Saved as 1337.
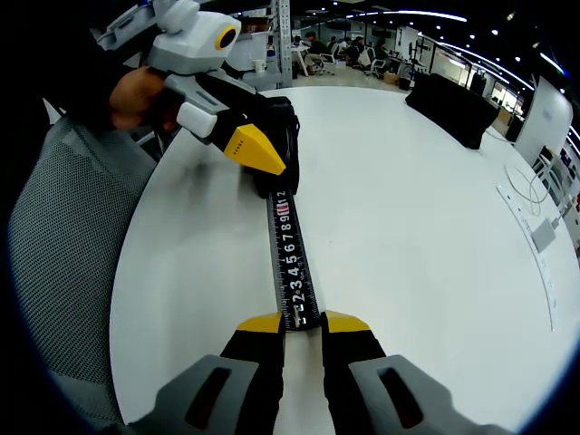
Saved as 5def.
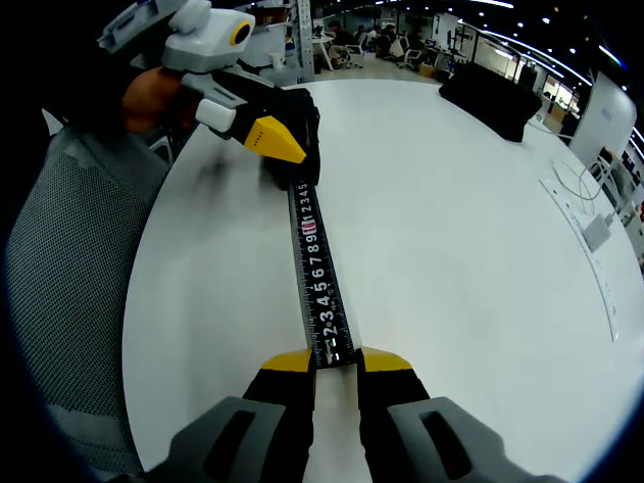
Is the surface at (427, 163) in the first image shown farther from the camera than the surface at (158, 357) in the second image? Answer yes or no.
yes

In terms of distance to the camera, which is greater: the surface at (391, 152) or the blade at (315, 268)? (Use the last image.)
the surface at (391, 152)

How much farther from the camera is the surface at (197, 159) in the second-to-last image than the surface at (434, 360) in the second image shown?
133 millimeters

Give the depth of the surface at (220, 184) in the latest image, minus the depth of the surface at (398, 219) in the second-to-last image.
58 millimeters

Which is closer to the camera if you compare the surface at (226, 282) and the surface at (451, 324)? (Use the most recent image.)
the surface at (451, 324)

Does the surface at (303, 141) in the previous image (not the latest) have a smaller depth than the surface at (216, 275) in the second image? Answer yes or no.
no

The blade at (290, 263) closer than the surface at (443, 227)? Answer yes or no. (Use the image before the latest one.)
yes

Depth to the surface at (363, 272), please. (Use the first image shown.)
140 millimeters

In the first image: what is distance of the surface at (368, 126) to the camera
279 millimeters

